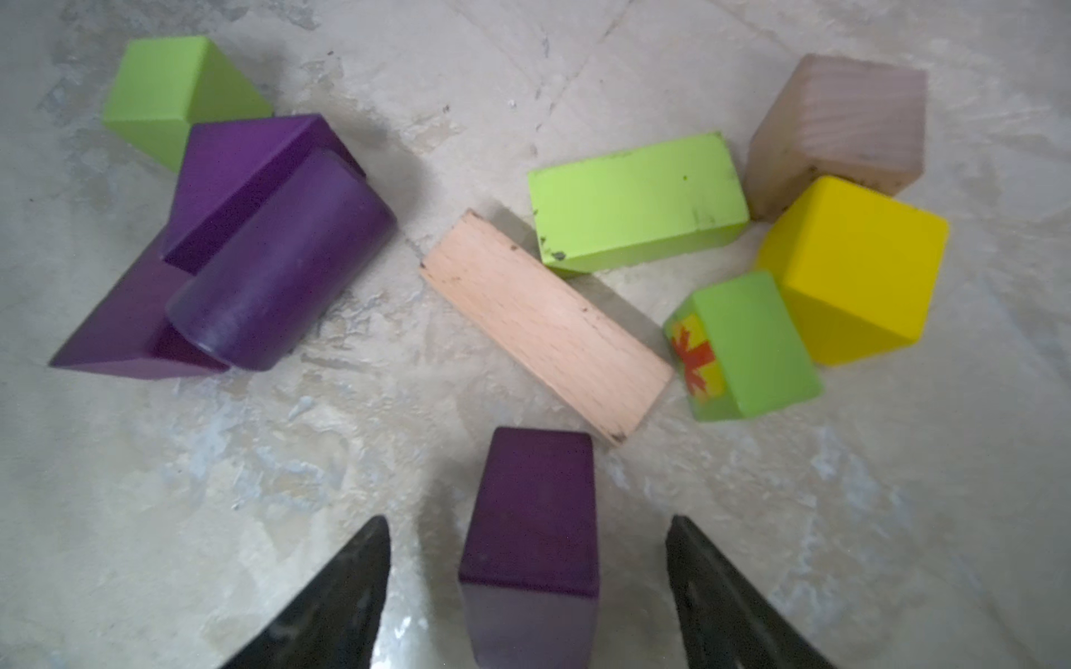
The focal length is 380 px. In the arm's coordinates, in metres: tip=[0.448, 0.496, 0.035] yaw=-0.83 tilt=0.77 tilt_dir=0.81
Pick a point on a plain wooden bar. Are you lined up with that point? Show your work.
Plain wooden bar: at (545, 323)
Spot straight below the gripper: (531, 546)
Offset right in the image ≈ 0.004 m
Offset up in the image ≈ 0.053 m
Image right, in the arm's axes = (cos(yaw), sin(yaw)) = (cos(-0.83), sin(-0.83)) = (0.675, -0.738)
Image up, in the arm's axes = (-sin(yaw), cos(yaw)) = (0.738, 0.675)
Move = offset right × image right + offset up × image up = 0.004 × (0.675, -0.738) + 0.053 × (0.738, 0.675) = (0.042, 0.033) m
Target = tip + move = (0.448, 0.496) + (0.042, 0.033) = (0.490, 0.529) m
Length of the move = √(0.042² + 0.033²) = 0.053 m
Lined up (within 0.02 m)? 0.053 ≥ 0.02, so no
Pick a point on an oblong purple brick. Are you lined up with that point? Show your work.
Oblong purple brick: at (530, 555)
Spot straight below the gripper: (531, 546)
Offset right in the image ≈ 0.000 m
Offset up in the image ≈ 0.001 m
Image right, in the arm's axes = (cos(yaw), sin(yaw)) = (cos(-0.83), sin(-0.83)) = (0.675, -0.738)
Image up, in the arm's axes = (-sin(yaw), cos(yaw)) = (0.738, 0.675)
Move = offset right × image right + offset up × image up = 0.000 × (0.675, -0.738) + 0.001 × (0.738, 0.675) = (0.001, 0.001) m
Target = tip + move = (0.448, 0.496) + (0.001, 0.001) = (0.449, 0.497) m
Length of the move = √(0.001² + 0.001²) = 0.001 m
Lined up (within 0.02 m)? 0.001 < 0.02, so yes
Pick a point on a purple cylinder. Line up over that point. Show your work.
Purple cylinder: at (278, 260)
Spot straight below the gripper: (531, 546)
Offset right in the image ≈ -0.069 m
Offset up in the image ≈ 0.067 m
Image right, in the arm's axes = (cos(yaw), sin(yaw)) = (cos(-0.83), sin(-0.83)) = (0.675, -0.738)
Image up, in the arm's axes = (-sin(yaw), cos(yaw)) = (0.738, 0.675)
Move = offset right × image right + offset up × image up = -0.069 × (0.675, -0.738) + 0.067 × (0.738, 0.675) = (0.003, 0.096) m
Target = tip + move = (0.448, 0.496) + (0.003, 0.096) = (0.451, 0.592) m
Length of the move = √(0.003² + 0.096²) = 0.096 m
Lined up before the move (within 0.02 m)? 0.096 ≥ 0.02, so no
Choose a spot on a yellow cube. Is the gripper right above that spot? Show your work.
Yellow cube: at (853, 267)
Spot straight below the gripper: (531, 546)
Offset right in the image ≈ 0.074 m
Offset up in the image ≈ 0.059 m
Image right, in the arm's axes = (cos(yaw), sin(yaw)) = (cos(-0.83), sin(-0.83)) = (0.675, -0.738)
Image up, in the arm's axes = (-sin(yaw), cos(yaw)) = (0.738, 0.675)
Move = offset right × image right + offset up × image up = 0.074 × (0.675, -0.738) + 0.059 × (0.738, 0.675) = (0.093, -0.015) m
Target = tip + move = (0.448, 0.496) + (0.093, -0.015) = (0.541, 0.481) m
Length of the move = √(0.093² + (-0.015)²) = 0.094 m
Lined up (within 0.02 m)? 0.094 ≥ 0.02, so no
